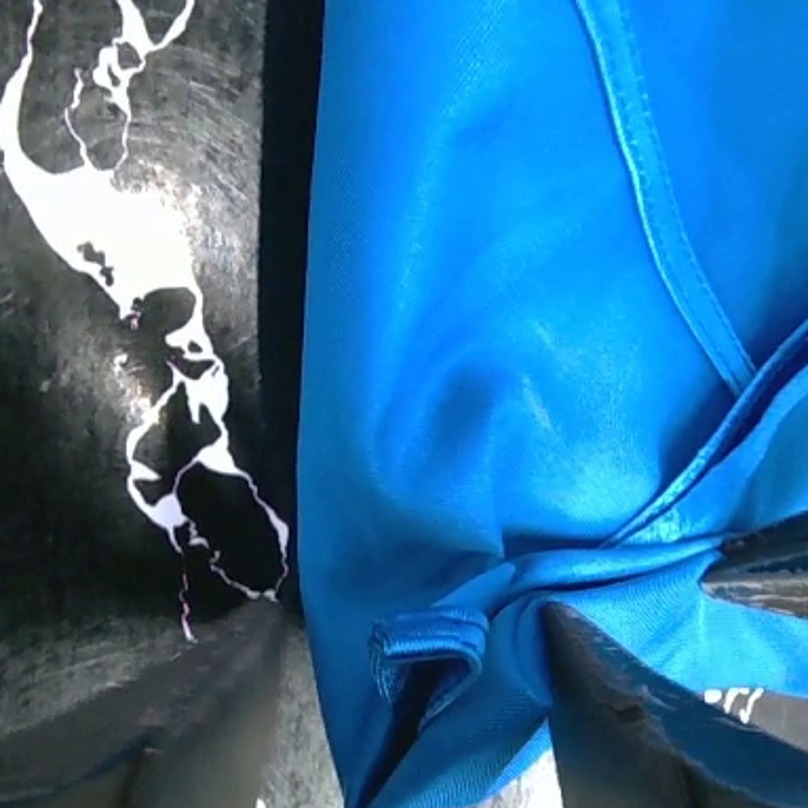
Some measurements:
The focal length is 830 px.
is the gripper right of the cloth near (667, 268)
Return a boolean.
Answer:
false
How far in front of the tool tip does the cloth near (667, 268) sit along the gripper's axis, ignoring sideways offset (centimeters)?
Answer:
6.4
